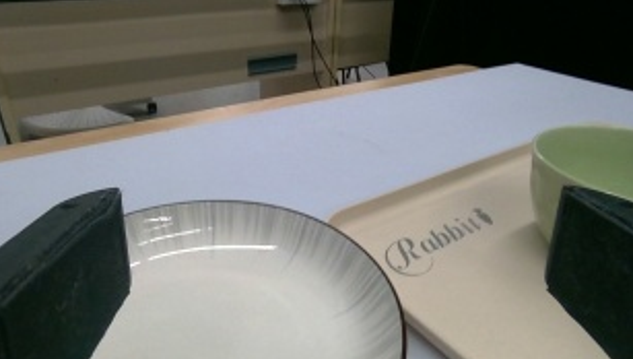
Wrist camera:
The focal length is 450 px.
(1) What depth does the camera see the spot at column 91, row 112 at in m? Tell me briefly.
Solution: About 1.715 metres.
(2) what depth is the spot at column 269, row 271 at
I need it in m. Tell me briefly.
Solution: 0.250 metres, roughly.
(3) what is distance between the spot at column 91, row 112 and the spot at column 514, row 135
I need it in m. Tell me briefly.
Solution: Just about 1.669 metres.
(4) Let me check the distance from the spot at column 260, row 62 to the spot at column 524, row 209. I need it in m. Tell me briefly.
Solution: 1.353 metres
